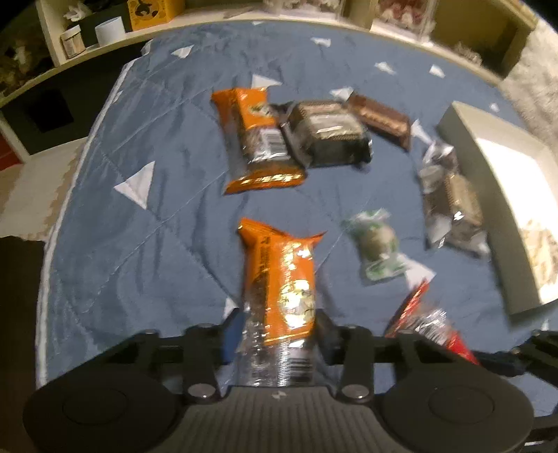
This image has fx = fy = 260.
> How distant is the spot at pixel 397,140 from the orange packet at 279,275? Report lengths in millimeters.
215 millimeters.
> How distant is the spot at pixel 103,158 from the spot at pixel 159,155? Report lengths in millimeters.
67 millimeters.
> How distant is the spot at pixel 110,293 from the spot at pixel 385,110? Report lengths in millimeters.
324 millimeters.
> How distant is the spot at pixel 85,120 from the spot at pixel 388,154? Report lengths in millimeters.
740 millimeters.
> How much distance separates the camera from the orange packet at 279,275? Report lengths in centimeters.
14.6 centimeters.
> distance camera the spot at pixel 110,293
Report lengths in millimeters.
151 millimeters.
